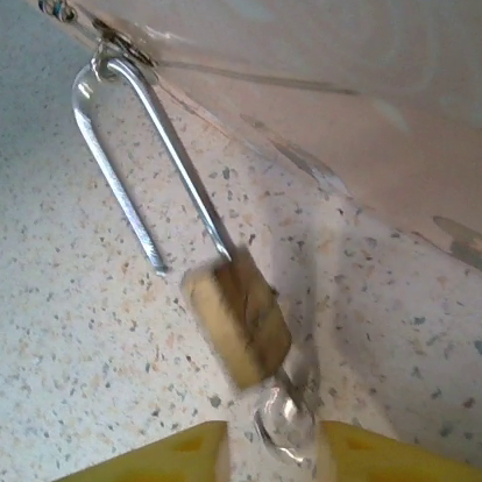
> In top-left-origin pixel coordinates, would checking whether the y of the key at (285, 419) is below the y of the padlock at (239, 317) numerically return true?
No
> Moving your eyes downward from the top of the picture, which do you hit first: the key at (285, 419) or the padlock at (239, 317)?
The padlock
